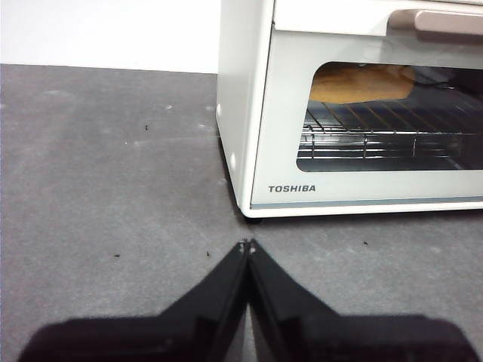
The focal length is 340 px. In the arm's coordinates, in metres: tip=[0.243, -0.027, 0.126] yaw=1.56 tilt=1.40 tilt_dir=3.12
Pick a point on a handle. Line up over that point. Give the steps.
Handle: pixel (433, 26)
Spot straight below the gripper: below the picture
Error right in the picture: about 0.099 m
Error up in the picture: about 0.123 m
Picture right, in the arm's axes = (cos(yaw), sin(yaw)) = (cos(1.56), sin(1.56)) = (0.011, 1.000)
Picture up, in the arm's axes = (-sin(yaw), cos(yaw)) = (-1.000, 0.011)
Move = error right * picture right + error up * picture up = 0.099 * (0.011, 1.000) + 0.123 * (-1.000, 0.011) = (-0.122, 0.100) m
Goal = tip + move = (0.243, -0.027) + (-0.122, 0.100) = (0.121, 0.073) m
Distance to move = sqrt((-0.122)^2 + 0.100^2) = 0.158 m
Lined up before the move (within 0.02 m)? 0.158 >= 0.02, so no
